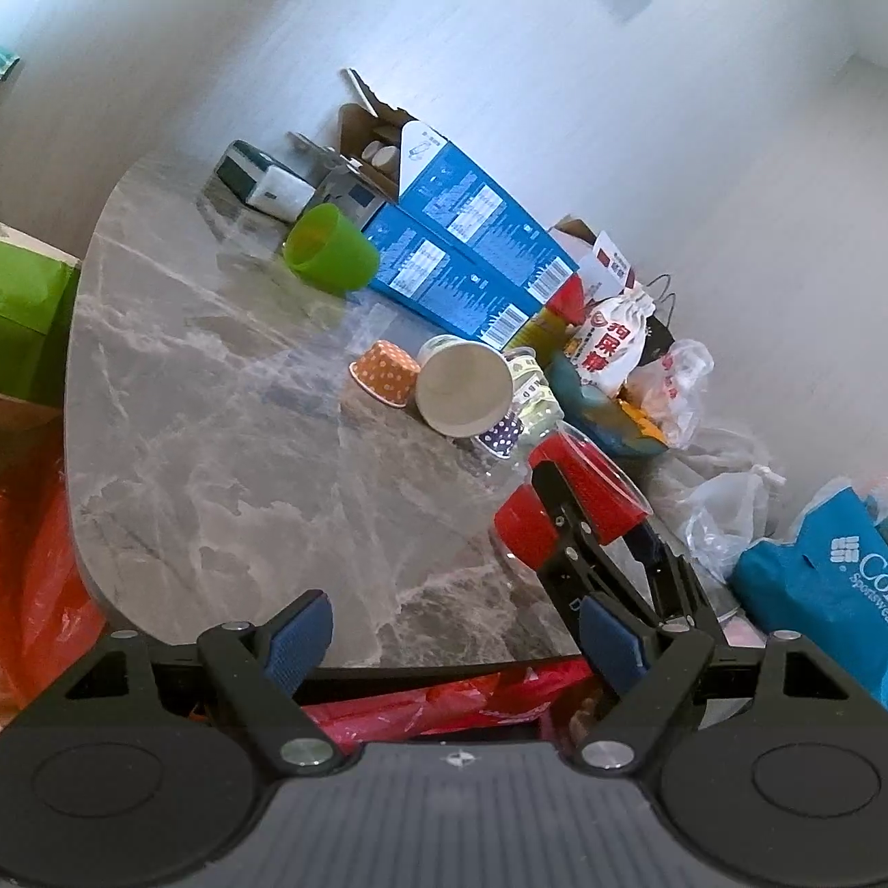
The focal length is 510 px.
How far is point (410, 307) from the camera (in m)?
0.663
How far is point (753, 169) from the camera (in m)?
1.046
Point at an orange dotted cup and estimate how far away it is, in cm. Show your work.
Position in the image: (385, 371)
Opposite edges: (363, 355), (413, 390)
Span in the image = √((413 - 363)² + (390 - 355)²) = 61 px
Physical span ≈ 4.3 cm
Depth = focal length × physical span / span in the image = 510 × 4.3 / 61 = 36.0 cm
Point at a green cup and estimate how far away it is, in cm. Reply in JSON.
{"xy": [328, 254], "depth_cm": 44.1}
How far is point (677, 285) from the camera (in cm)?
117.9
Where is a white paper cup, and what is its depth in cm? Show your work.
Position in the image: (464, 383)
Opposite edges: (460, 437), (468, 341)
Span in the image = √((468 - 460)² + (437 - 341)²) = 96 px
Physical span ≈ 7.1 cm
Depth = focal length × physical span / span in the image = 510 × 7.1 / 96 = 37.7 cm
